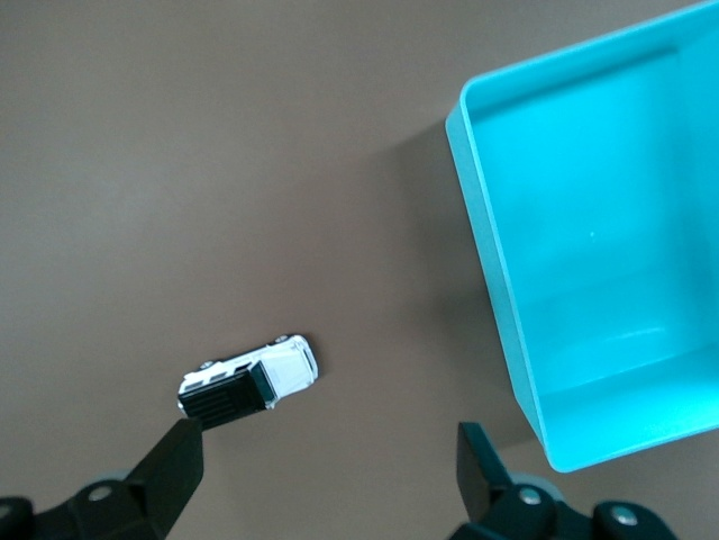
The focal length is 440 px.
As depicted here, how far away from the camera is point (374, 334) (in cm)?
43.8

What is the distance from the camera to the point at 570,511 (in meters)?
0.106

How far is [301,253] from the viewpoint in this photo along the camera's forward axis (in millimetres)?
421

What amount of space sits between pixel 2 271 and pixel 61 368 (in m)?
0.109

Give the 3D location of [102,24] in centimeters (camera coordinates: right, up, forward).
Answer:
(-22.7, 21.7, 37.7)

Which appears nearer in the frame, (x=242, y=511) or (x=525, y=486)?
(x=525, y=486)

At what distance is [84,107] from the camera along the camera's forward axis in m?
0.389

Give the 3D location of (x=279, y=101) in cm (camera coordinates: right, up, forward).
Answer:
(-7.5, 15.4, 39.3)

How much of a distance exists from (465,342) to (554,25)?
0.306 m

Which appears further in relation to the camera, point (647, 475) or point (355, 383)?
point (647, 475)

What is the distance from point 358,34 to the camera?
38.4cm

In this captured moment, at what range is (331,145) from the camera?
0.402 m

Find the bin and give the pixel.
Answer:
(494, 282)

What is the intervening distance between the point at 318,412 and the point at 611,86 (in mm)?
425

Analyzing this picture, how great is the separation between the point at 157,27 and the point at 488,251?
34.8 centimetres

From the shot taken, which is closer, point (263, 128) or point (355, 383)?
point (263, 128)

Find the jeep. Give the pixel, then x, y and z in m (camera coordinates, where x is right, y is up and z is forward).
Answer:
(248, 381), at (-0.102, -0.099, 0.391)

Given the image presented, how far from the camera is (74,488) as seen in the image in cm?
46.1

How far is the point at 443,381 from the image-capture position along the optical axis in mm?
450
